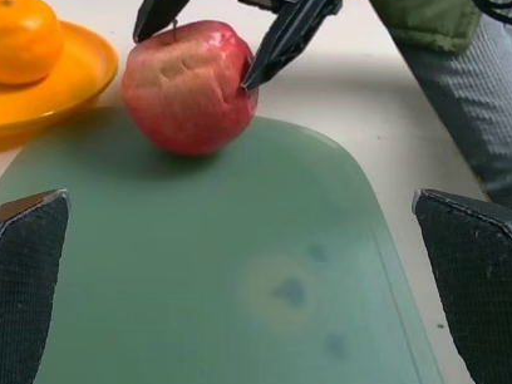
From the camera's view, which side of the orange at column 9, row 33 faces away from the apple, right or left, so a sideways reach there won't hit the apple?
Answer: Left.
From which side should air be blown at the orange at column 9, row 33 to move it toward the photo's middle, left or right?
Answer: Left.
